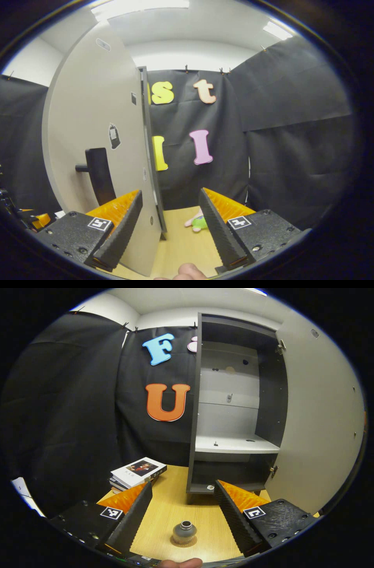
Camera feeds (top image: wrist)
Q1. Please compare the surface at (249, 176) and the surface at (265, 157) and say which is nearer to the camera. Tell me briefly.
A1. The surface at (265, 157), by the look of it.

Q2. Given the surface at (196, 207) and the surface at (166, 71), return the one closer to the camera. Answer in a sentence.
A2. It looks like the surface at (196, 207) is nearer.

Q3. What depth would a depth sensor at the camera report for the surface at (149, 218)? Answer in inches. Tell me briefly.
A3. About 12.3 in from the camera.

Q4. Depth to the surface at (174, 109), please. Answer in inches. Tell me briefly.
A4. Looks like 36.2 in.

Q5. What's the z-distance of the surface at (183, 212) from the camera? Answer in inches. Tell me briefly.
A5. About 27.9 in from the camera.

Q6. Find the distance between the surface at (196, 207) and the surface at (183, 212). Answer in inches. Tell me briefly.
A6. Looks like 4.2 in.

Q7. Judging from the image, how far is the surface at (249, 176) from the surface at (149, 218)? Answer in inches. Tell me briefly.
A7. Straight line: 35.9 in.

